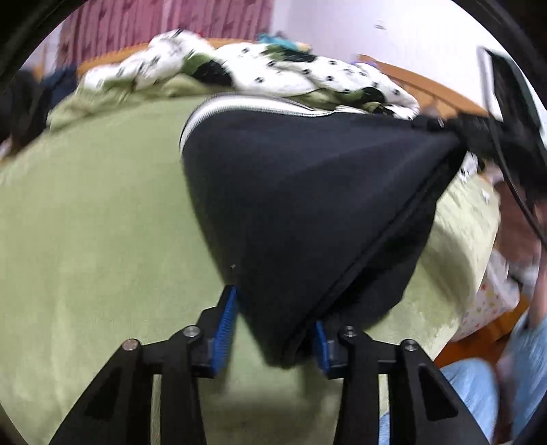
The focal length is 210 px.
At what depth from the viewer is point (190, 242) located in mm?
180

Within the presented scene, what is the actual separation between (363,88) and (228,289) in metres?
0.829

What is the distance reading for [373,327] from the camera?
149mm

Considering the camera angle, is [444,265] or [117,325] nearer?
[117,325]

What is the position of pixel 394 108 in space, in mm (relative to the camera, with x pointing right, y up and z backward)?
(484, 502, -594)

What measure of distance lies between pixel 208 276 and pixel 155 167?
0.196 metres

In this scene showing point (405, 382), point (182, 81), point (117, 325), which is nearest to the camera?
point (405, 382)

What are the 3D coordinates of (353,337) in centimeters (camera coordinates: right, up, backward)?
(3.4, -4.0, -7.4)

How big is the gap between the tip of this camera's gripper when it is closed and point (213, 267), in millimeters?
60

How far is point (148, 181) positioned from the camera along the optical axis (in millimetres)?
231

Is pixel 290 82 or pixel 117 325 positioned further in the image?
pixel 290 82

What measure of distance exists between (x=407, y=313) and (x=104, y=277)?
278 mm

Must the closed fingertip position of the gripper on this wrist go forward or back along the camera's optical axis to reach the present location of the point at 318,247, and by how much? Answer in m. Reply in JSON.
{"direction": "back", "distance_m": 0.043}

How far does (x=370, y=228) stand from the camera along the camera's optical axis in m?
0.080

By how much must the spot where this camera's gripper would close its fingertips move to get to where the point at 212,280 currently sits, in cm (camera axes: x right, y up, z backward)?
(-4.5, 0.1, -2.9)

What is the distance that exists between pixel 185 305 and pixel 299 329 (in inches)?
3.57

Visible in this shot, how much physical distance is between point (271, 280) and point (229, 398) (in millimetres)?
84

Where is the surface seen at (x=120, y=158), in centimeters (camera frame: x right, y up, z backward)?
(-24.5, 13.1, -26.6)

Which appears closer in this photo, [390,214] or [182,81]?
[390,214]

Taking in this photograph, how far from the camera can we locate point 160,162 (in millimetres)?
263

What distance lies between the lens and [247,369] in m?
0.118

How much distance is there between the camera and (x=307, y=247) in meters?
0.091

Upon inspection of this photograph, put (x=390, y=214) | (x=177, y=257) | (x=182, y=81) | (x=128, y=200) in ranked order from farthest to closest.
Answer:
1. (x=182, y=81)
2. (x=128, y=200)
3. (x=177, y=257)
4. (x=390, y=214)

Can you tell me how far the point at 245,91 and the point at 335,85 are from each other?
13.04 inches

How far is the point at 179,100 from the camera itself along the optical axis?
1.744 feet

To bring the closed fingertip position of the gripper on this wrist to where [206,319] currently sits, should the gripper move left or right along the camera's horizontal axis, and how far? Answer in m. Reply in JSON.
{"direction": "left", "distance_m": 0.029}

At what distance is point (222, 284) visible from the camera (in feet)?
0.522
